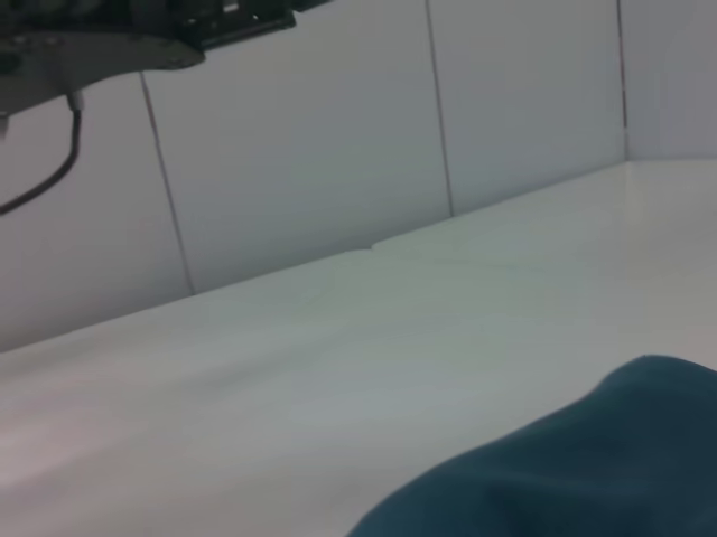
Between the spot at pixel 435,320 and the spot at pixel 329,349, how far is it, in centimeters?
Approximately 9.1 centimeters.
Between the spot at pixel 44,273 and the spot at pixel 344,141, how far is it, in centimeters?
Approximately 38.5 centimeters.
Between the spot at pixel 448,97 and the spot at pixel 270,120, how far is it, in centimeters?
Approximately 27.3 centimeters.
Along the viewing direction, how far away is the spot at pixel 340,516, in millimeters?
Approximately 299 millimeters.
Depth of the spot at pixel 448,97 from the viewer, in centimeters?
Approximately 94.8 centimeters.
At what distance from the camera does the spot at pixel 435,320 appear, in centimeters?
Approximately 54.3 centimeters.
